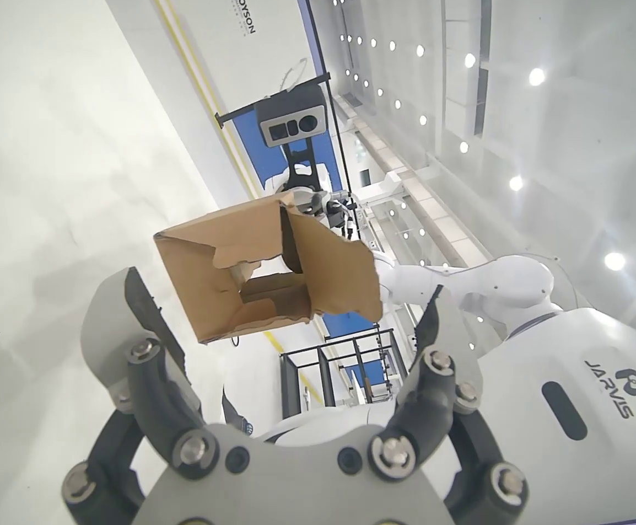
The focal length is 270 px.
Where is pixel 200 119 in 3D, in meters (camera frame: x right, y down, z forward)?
(-1.035, -1.267, 2.279)

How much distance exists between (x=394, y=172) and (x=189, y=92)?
214.28 inches

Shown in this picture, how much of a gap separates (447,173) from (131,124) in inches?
250.33

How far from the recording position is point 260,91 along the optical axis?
254.9 centimetres

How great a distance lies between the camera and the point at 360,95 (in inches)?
286.17

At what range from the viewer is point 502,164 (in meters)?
4.537

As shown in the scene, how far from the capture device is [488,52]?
408.2 centimetres

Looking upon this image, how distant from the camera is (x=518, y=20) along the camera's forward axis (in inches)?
136.86

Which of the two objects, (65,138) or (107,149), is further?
(107,149)

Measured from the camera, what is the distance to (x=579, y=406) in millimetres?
295

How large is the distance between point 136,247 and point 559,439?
21.56 inches

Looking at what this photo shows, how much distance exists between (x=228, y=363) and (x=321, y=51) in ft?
9.082

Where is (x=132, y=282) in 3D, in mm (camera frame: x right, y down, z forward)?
(-65, 7, 86)

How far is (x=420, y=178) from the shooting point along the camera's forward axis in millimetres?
6460

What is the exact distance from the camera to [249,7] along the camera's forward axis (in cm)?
211.5

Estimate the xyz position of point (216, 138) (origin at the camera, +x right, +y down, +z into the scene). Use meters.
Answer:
(-1.005, -1.240, 2.580)

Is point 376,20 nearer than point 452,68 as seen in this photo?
No

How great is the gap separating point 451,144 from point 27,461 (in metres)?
6.502

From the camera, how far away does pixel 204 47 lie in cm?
225.1

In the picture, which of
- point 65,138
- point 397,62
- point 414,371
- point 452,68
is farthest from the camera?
point 397,62

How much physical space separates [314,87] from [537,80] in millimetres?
5022

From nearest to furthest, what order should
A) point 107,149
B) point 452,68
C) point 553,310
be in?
1. point 107,149
2. point 553,310
3. point 452,68

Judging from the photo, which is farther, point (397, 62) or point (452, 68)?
point (397, 62)
